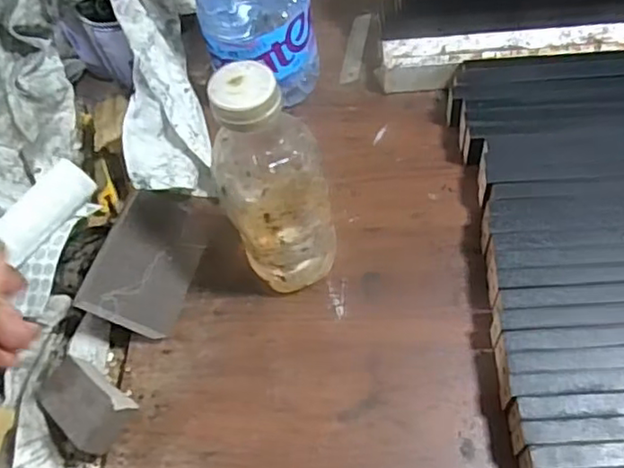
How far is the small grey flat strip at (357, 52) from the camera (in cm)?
65.8
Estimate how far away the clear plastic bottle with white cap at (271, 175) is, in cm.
43.2
